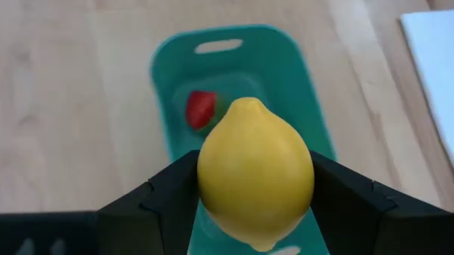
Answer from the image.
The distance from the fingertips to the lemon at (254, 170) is 2.6 cm.
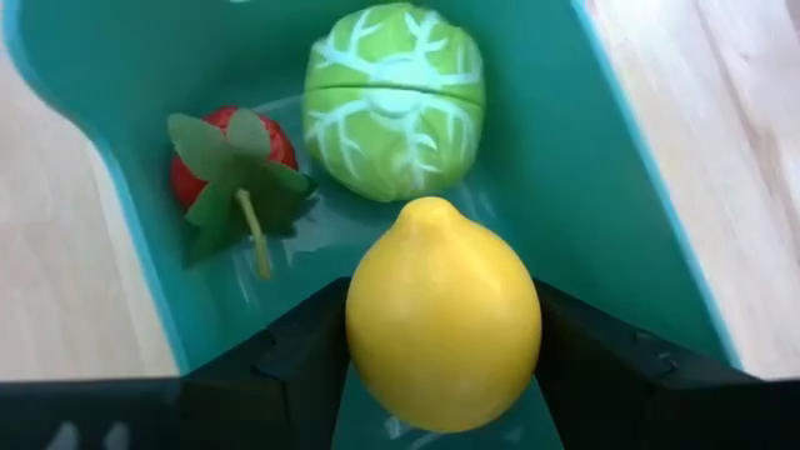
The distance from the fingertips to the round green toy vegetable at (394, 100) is 5.3 cm.
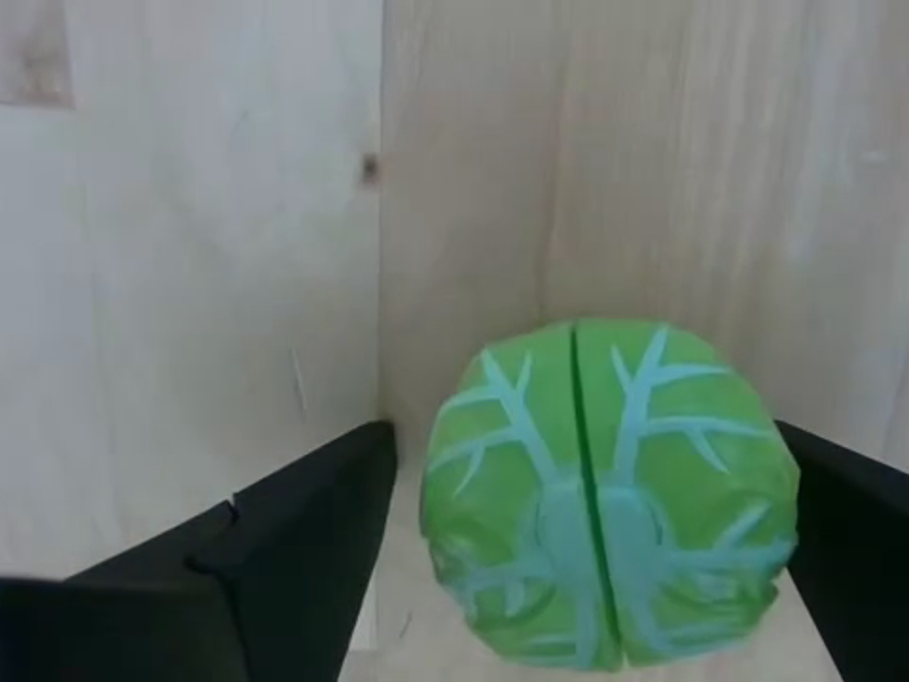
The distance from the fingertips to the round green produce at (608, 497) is 3.3 cm.
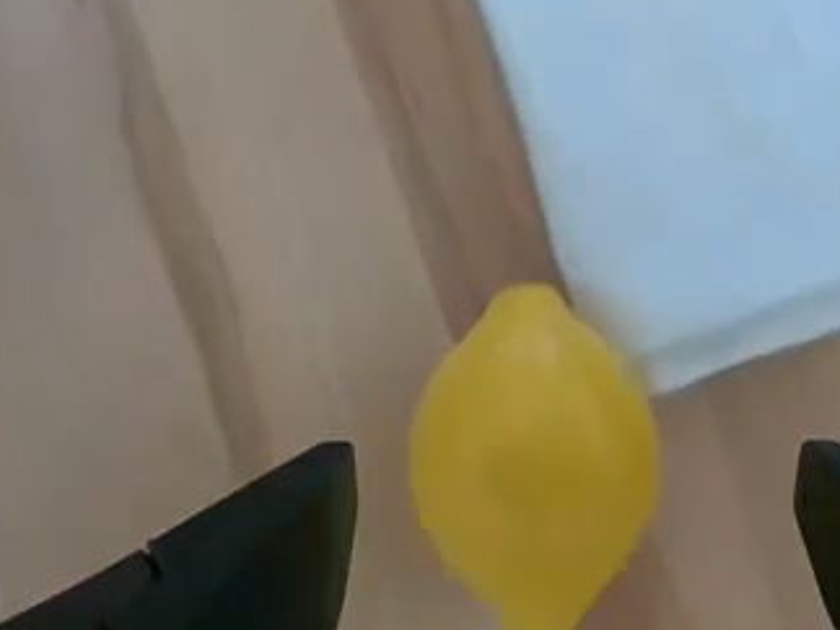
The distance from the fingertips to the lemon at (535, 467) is 3.8 cm.
